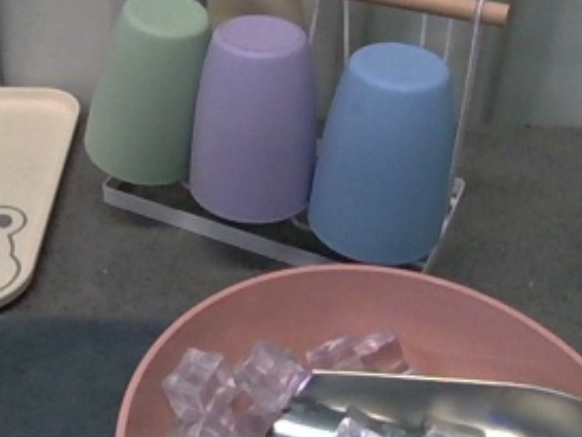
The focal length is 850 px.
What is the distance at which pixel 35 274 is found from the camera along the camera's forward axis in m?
0.536

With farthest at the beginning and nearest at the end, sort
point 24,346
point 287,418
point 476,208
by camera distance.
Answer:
point 476,208
point 24,346
point 287,418

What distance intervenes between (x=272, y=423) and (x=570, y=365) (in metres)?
0.124

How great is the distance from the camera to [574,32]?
2.348 feet

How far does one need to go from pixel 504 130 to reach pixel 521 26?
0.296 ft

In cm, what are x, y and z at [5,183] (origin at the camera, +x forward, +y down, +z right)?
(60.5, -2.5, -21.1)

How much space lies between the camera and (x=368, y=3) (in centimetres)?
51.1

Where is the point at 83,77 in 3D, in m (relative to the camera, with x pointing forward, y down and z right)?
(0.696, -0.119, -0.175)

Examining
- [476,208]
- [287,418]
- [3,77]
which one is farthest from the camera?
[3,77]

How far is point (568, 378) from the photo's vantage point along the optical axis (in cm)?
37.1

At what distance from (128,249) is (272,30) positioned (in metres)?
0.184

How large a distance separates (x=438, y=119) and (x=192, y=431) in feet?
0.670

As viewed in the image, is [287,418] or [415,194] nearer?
[287,418]

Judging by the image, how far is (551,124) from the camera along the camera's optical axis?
2.511ft

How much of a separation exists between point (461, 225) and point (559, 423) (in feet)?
0.944

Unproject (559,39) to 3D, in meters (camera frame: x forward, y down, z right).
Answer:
(0.723, -0.150, 0.221)

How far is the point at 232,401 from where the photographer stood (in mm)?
364

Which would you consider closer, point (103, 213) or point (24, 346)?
point (24, 346)

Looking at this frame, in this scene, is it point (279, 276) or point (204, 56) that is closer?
point (279, 276)

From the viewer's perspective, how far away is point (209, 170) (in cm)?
50.2

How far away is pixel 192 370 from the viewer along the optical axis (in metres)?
0.366

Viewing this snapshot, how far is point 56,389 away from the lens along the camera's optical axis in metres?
0.442

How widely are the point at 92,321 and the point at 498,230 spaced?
293mm
